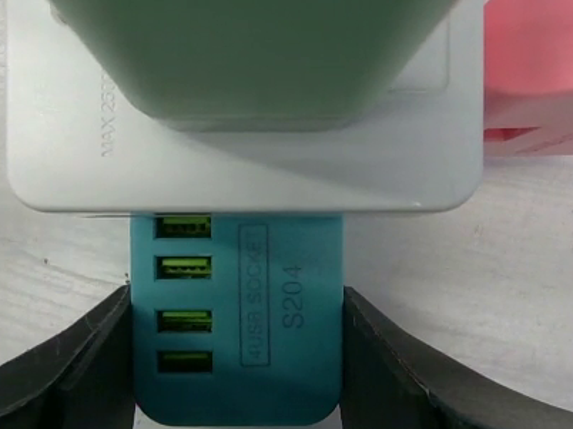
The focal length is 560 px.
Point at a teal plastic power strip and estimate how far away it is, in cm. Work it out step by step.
Position in the image: (237, 295)
Edges: (134, 320), (341, 320)
Size in the image = 341 - 134 = 207 px
Real size: about 4.7 cm
Depth = focal length * real size / size in the image = 560 * 4.7 / 207 = 12.7 cm
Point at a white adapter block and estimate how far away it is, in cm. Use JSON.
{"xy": [84, 153], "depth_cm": 9.3}
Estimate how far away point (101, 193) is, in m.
0.09
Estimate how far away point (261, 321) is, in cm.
12.6
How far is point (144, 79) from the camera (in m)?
0.06
